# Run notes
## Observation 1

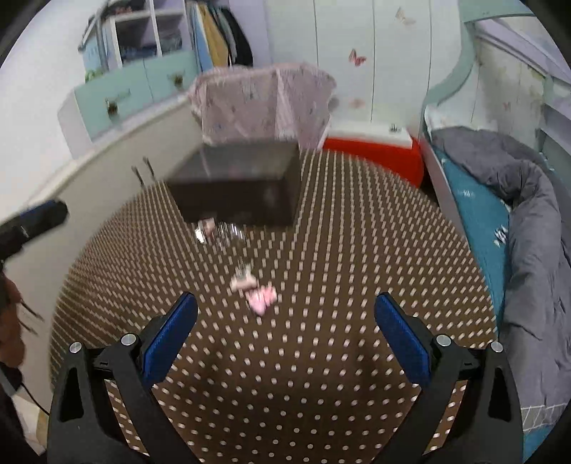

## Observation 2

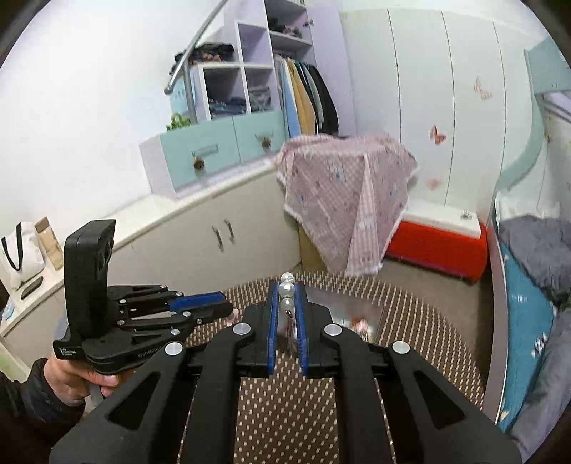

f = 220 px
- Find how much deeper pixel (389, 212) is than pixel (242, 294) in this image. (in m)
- 0.740 m.
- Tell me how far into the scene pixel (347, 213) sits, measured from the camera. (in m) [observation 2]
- 1.006 m.
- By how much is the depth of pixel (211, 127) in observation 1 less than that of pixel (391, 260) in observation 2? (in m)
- 0.433 m.
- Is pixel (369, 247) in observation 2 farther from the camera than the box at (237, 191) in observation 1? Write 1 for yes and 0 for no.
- 1
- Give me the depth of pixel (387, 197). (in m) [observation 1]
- 0.259 m.
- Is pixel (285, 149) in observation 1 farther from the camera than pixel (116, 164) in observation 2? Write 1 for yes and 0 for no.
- 0
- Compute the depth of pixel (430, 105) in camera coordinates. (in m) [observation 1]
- 1.067 m.
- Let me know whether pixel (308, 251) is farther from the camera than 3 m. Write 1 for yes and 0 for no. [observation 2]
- 0
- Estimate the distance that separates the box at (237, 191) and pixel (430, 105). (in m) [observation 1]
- 1.582 m.
